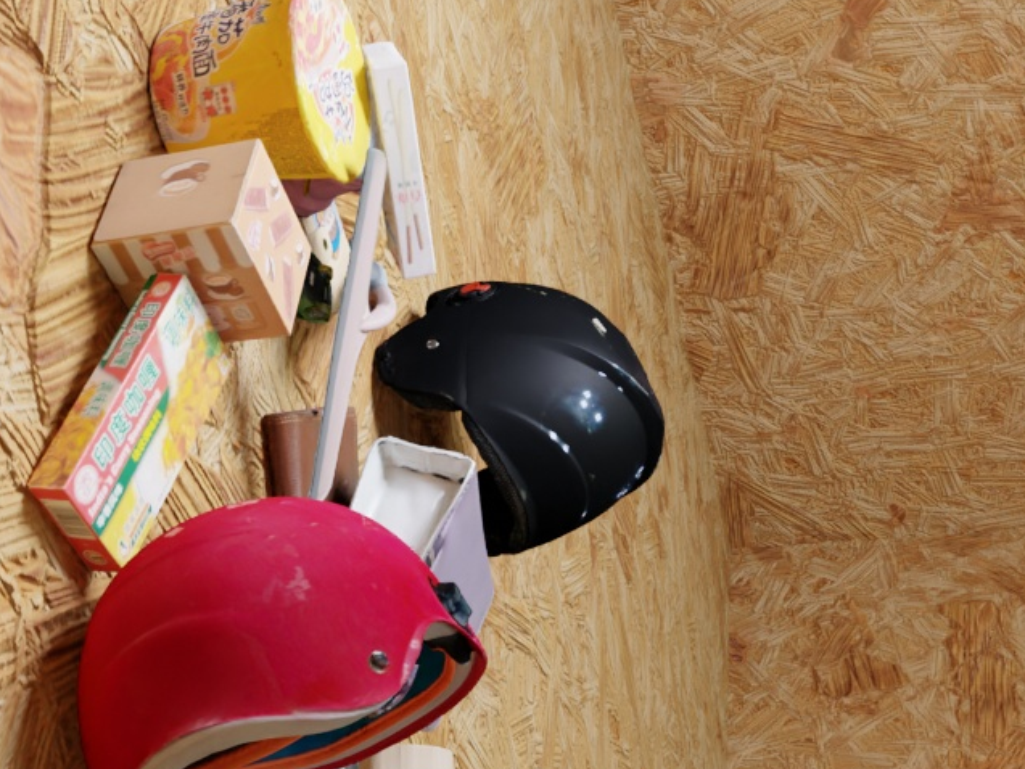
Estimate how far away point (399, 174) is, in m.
1.045
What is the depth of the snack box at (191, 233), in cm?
88.7
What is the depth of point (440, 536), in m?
1.064
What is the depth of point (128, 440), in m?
0.810
